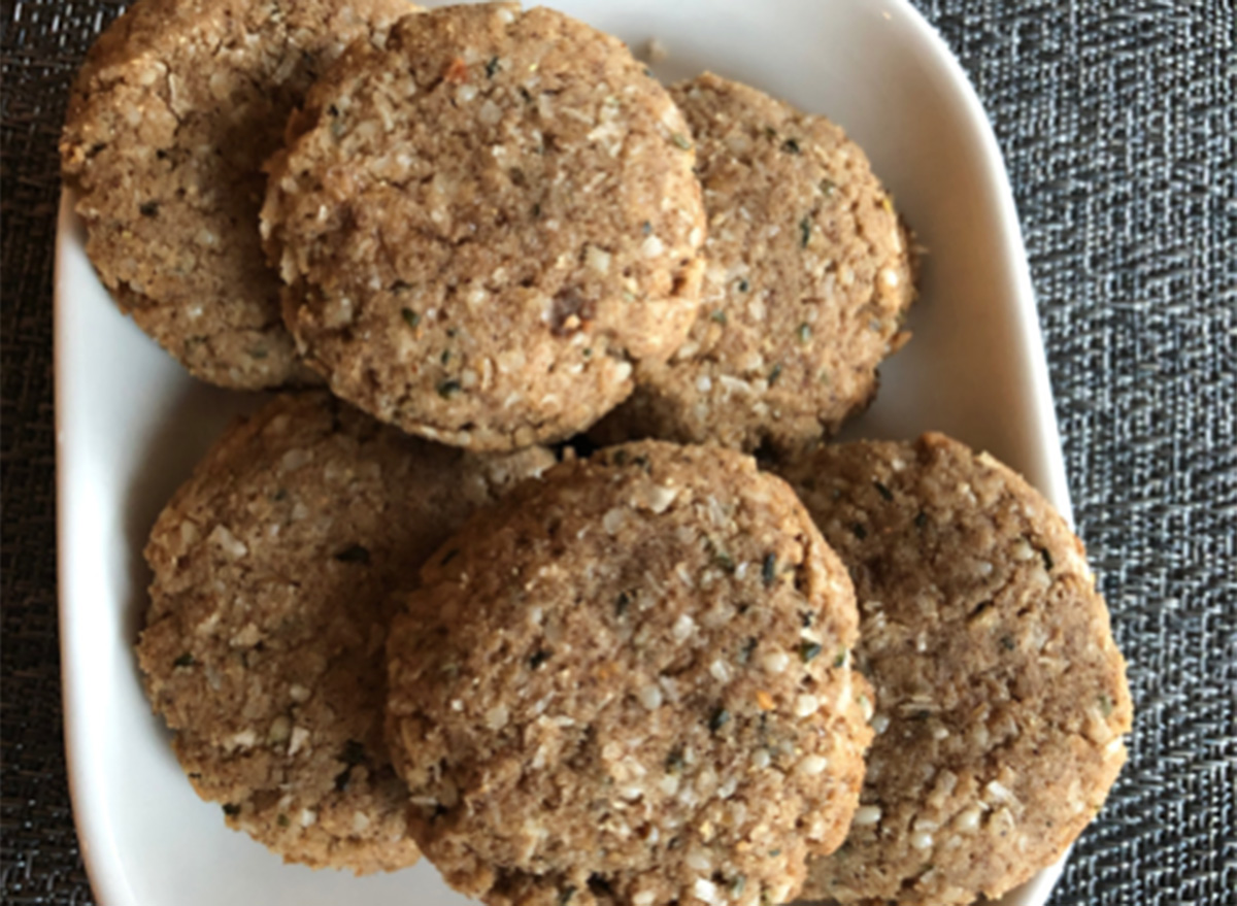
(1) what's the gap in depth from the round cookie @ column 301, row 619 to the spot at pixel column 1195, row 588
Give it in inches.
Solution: Roughly 2.0 inches farther from the camera.
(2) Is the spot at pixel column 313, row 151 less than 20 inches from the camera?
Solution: Yes.
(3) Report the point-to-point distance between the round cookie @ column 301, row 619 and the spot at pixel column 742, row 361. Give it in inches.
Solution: 2.5 inches or so.
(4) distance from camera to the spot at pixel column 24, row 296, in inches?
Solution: About 9.7 inches from the camera.
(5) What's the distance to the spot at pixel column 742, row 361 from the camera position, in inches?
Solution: 8.6 inches from the camera.
